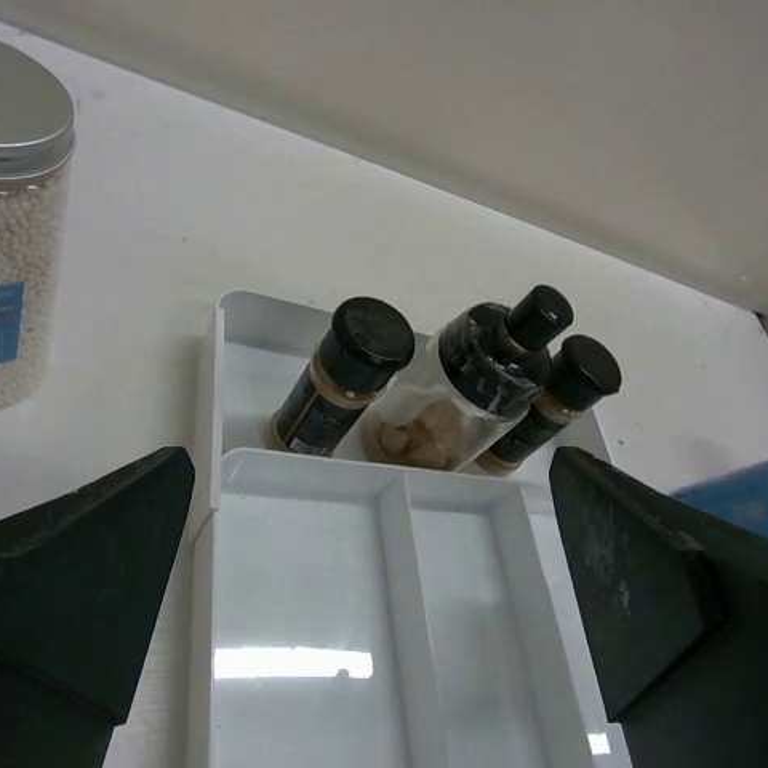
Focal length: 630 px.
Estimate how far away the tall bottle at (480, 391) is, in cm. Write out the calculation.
True span ≈ 6.1 cm
Edge pixels: (429, 341), (512, 423)
Apparent span = √((512 − 429)² + (423 − 341)²) = 117 px
Depth = focal length × true span / apparent span = 630 × 6.1 / 117 = 32.8 cm
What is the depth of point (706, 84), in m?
0.569
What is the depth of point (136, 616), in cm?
11.9
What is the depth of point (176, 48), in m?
0.499
